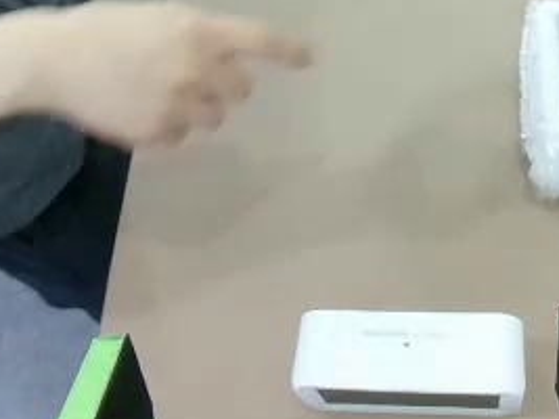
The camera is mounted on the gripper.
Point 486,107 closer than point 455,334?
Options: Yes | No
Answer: No
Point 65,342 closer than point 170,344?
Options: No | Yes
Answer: No
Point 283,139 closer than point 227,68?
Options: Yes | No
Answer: No
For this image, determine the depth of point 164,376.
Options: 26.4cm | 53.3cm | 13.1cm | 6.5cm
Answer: 53.3cm
